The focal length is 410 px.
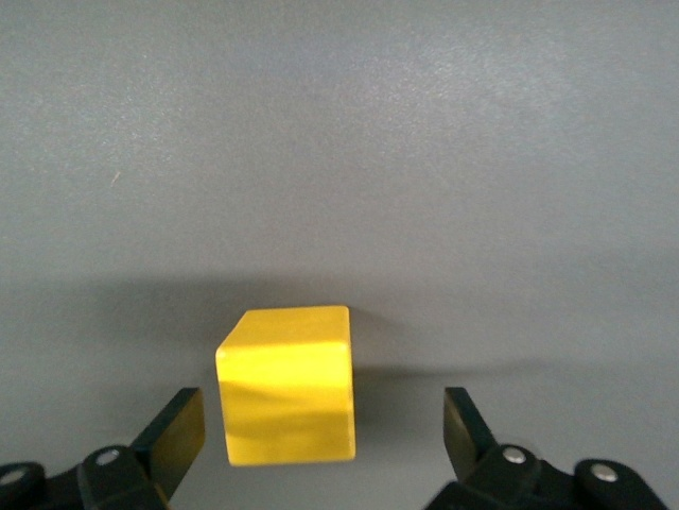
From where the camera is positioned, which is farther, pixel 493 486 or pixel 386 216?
pixel 386 216

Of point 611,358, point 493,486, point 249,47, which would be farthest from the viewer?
point 611,358

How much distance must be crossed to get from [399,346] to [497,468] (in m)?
0.11

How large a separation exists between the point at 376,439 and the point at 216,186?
0.15m

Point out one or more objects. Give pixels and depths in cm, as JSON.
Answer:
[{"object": "block", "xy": [285, 385], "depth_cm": 15.0}]

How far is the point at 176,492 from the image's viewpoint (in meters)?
0.22

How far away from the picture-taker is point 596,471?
0.10m

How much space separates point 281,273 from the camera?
0.20 metres

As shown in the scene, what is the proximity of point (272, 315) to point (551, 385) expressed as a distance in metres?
0.15

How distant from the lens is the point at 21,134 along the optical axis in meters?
0.19

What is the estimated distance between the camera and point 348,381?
5.95 inches

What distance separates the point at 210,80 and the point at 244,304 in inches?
4.14

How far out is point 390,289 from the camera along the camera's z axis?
20.1 centimetres

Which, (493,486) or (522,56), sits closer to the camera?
(493,486)

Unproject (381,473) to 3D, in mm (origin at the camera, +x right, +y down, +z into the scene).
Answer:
(21, 115, 216)

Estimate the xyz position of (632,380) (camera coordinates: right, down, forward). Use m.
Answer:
(0.150, 0.064, 0.210)

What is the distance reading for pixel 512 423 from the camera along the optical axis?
21.2cm

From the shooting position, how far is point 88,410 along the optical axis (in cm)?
20.9
